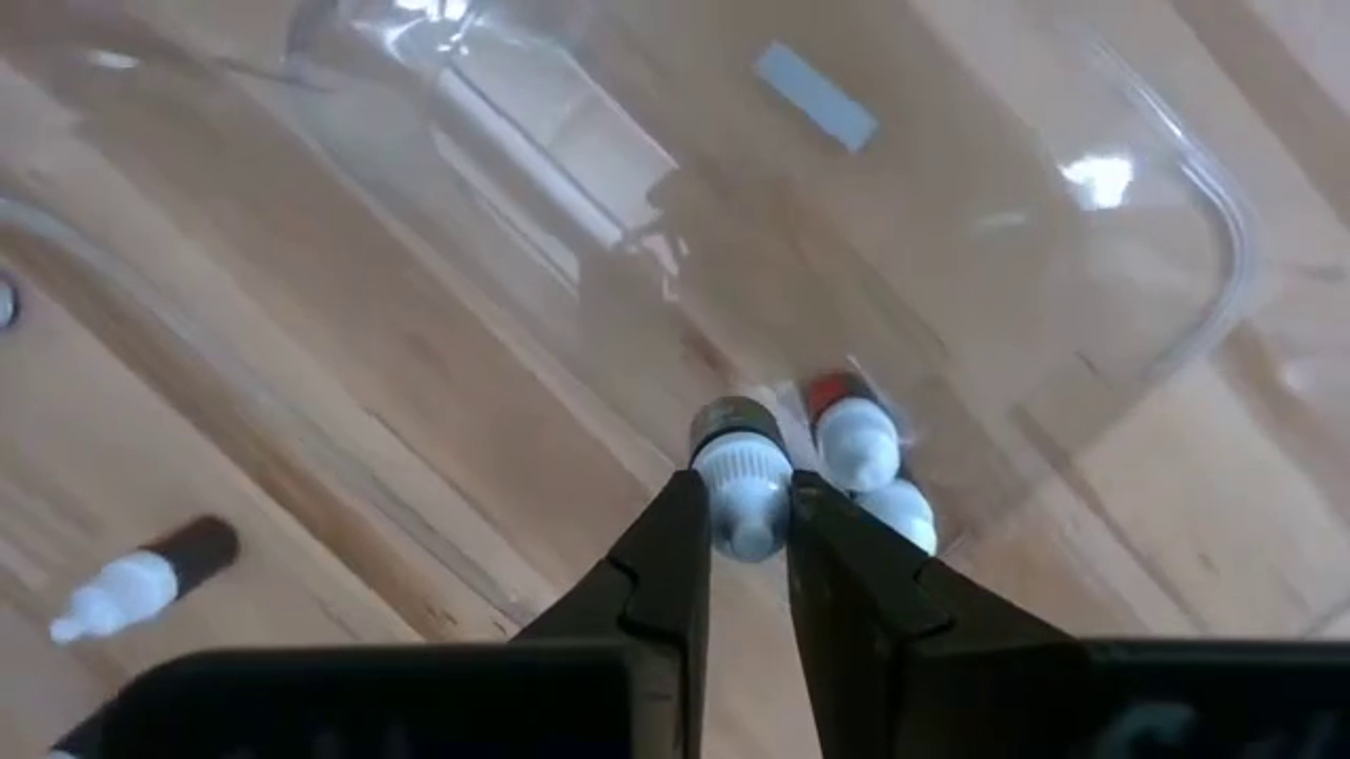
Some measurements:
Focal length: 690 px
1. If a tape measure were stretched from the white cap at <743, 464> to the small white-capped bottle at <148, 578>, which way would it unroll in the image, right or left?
left
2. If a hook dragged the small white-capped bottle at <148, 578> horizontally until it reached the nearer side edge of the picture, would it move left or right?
left
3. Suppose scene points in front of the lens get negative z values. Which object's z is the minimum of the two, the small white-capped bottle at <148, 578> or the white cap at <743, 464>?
the small white-capped bottle
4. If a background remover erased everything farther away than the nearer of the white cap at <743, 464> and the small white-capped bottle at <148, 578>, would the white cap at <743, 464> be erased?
no
